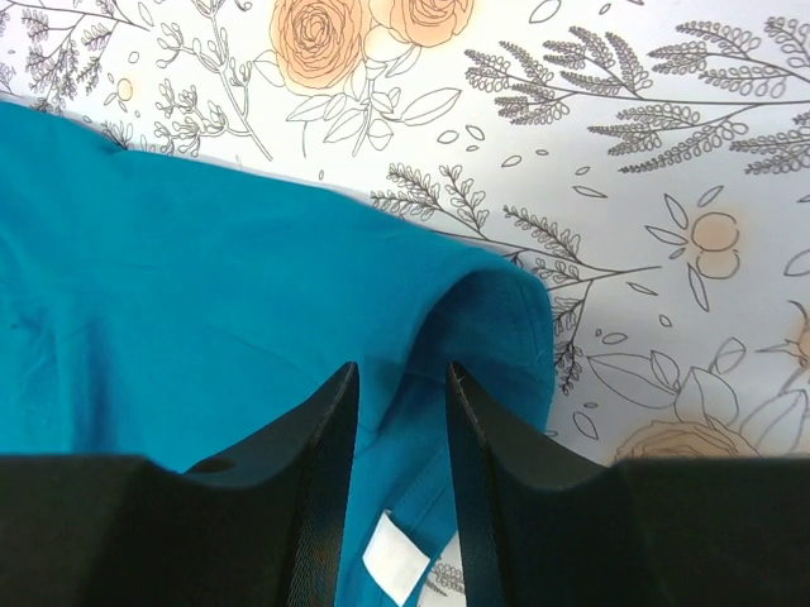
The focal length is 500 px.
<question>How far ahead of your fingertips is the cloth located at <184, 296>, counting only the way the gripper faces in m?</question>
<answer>About 0.053 m.</answer>
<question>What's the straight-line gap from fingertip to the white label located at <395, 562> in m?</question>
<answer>About 0.079 m.</answer>
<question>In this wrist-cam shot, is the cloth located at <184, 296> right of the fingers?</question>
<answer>No.</answer>
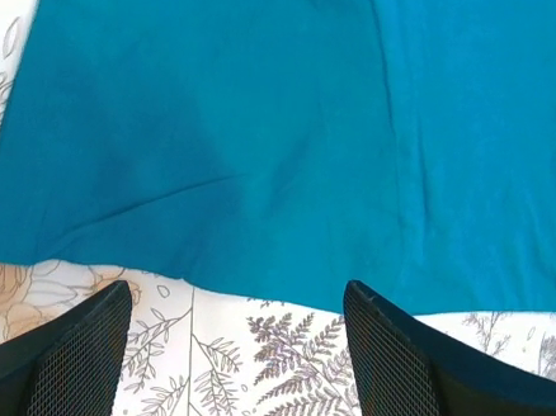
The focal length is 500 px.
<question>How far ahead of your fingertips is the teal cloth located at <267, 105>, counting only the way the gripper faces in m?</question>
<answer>About 0.084 m.</answer>
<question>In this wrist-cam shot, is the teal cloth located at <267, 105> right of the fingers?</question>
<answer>Yes.</answer>
